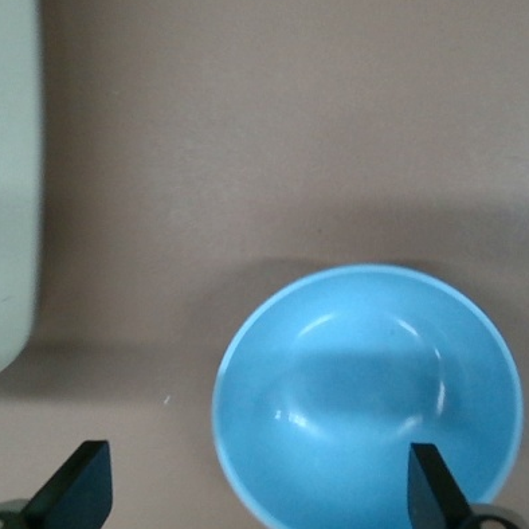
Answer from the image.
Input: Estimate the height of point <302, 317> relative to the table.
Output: 1.5 cm
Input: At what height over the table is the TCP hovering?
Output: 11.3 cm
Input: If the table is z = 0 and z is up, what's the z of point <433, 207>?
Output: 0.0 cm
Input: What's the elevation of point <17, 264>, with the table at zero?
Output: 4.2 cm
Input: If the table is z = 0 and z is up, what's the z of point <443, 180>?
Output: 0.0 cm
